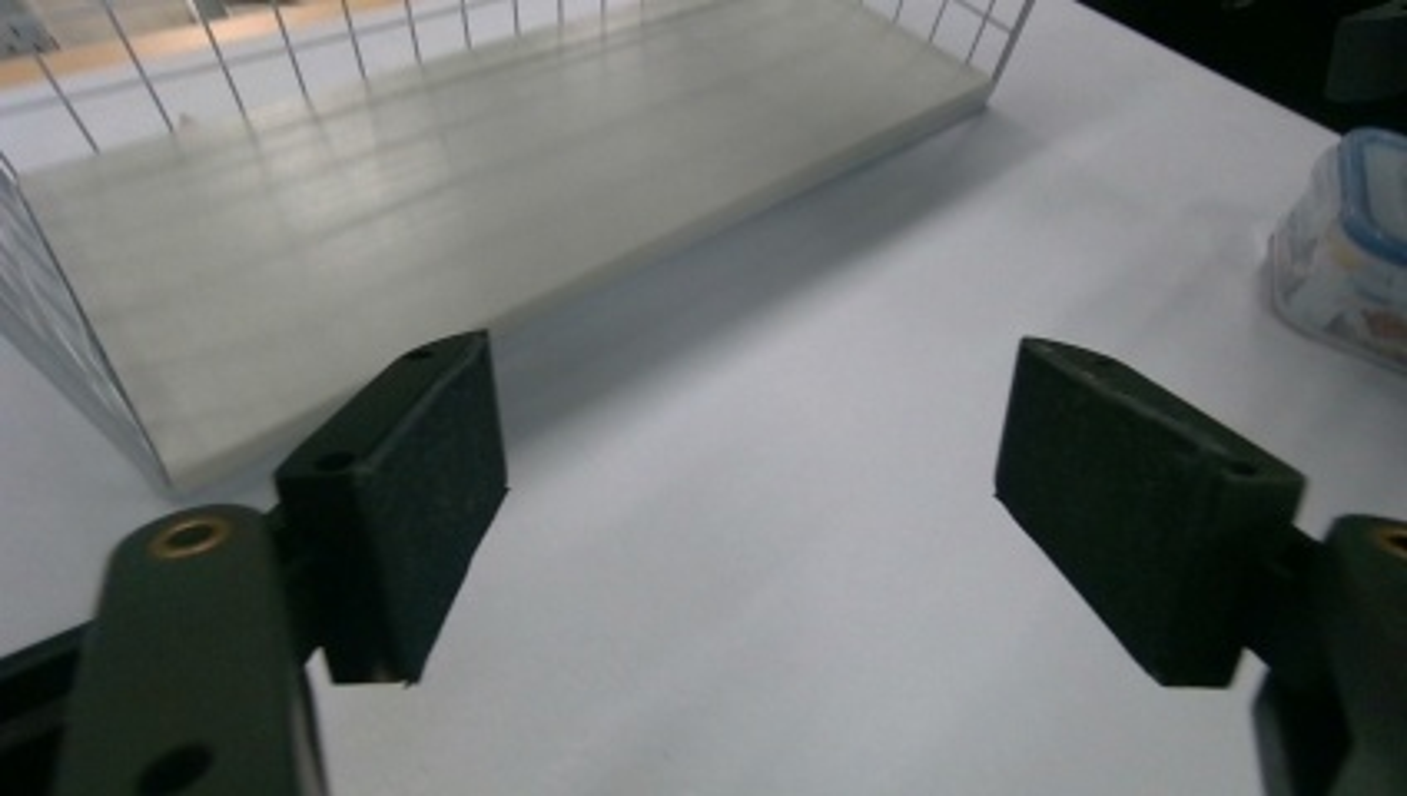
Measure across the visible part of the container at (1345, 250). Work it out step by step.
Real size: about 8.8 cm
Edge pixels: (1335, 144), (1335, 346)
Apparent size = 346 - 144 = 202 px
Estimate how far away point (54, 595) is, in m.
0.182
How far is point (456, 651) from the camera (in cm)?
18.5
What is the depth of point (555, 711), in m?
0.179
